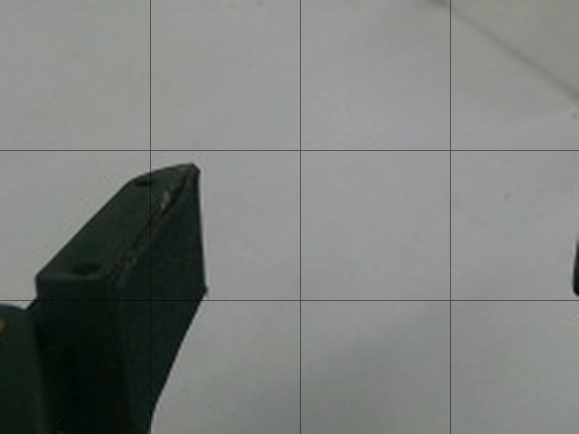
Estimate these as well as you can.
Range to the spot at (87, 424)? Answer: 0.074m
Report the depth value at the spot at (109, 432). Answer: 0.074m
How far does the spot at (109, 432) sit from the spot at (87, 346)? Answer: 0.011m
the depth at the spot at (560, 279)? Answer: 0.248m
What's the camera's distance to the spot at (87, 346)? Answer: 0.071m
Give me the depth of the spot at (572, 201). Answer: 0.271m
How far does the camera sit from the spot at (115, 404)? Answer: 0.073m
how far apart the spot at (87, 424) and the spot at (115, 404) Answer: 0.004m
